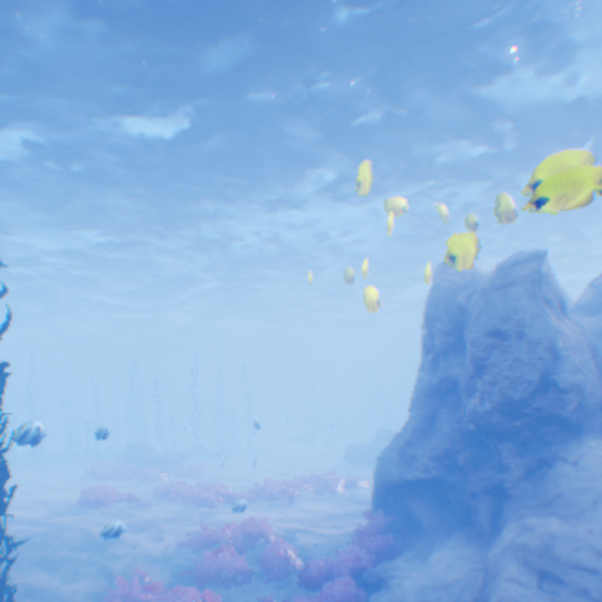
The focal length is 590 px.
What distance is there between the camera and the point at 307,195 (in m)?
27.1

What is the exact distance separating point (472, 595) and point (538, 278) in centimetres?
621

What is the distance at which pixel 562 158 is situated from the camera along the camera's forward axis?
6.96 m

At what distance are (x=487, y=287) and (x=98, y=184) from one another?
1731 centimetres

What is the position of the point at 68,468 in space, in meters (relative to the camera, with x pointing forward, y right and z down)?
(35.20, -15.07, 10.85)

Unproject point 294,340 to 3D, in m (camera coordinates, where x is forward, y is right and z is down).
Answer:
(80.36, -1.24, 5.85)

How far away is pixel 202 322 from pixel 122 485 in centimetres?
3478

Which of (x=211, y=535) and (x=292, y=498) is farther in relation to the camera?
(x=292, y=498)

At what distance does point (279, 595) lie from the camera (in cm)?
1275

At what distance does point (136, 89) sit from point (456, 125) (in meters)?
10.6

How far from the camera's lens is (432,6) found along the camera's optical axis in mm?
15725

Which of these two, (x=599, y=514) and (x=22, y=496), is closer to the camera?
(x=599, y=514)

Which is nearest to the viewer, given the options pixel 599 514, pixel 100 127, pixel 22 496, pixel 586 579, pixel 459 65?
pixel 586 579

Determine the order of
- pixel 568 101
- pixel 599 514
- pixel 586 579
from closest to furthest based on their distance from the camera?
pixel 586 579 < pixel 599 514 < pixel 568 101

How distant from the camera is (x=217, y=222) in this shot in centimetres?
2985

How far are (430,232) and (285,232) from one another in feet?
26.0

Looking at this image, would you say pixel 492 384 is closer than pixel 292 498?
Yes

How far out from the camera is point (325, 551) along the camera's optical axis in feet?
46.6

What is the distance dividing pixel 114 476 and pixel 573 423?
23.3m

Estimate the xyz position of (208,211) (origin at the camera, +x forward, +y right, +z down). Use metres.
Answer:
(28.20, -4.47, -3.90)

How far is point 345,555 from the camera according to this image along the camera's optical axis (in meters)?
12.8

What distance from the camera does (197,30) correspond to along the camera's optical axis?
51.1 ft

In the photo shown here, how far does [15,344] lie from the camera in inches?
2766
